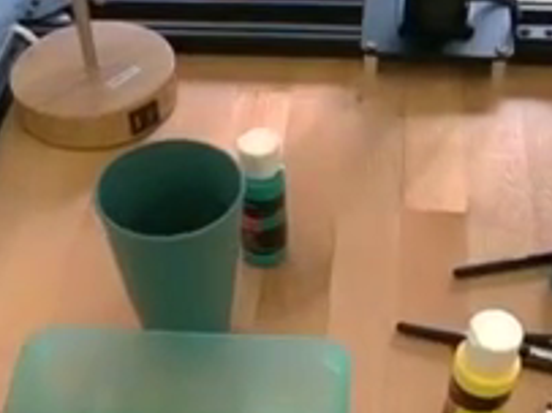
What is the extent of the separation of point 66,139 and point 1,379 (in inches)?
9.22

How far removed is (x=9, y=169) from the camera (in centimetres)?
70.7

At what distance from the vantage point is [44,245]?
25.23 inches

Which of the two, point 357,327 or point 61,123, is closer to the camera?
point 357,327

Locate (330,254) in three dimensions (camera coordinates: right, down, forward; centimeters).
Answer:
(3.7, 3.5, 63.4)

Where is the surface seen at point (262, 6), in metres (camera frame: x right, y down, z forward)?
(-0.015, -0.181, 0.843)

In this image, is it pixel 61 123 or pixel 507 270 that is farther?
pixel 61 123

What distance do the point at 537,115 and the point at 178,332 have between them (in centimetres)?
39.0

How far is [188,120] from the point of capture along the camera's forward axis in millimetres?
749

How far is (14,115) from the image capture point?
757mm

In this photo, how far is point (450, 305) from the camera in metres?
0.60

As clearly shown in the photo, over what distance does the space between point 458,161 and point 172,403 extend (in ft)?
1.00

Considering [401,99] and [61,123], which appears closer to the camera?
[61,123]

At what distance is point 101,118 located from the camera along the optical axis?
708 millimetres

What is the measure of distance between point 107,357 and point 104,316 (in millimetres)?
84

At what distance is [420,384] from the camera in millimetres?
551

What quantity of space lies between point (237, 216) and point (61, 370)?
139 mm

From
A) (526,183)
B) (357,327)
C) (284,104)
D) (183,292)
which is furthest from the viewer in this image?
(284,104)

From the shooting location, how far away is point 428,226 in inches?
25.66

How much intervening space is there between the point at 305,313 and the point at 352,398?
0.07m

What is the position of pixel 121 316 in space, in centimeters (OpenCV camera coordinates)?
(-10.7, 7.5, 59.1)

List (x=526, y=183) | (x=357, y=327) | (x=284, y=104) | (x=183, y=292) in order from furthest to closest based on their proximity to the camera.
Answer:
(x=284, y=104) → (x=526, y=183) → (x=357, y=327) → (x=183, y=292)

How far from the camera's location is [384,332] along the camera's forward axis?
58.1 cm
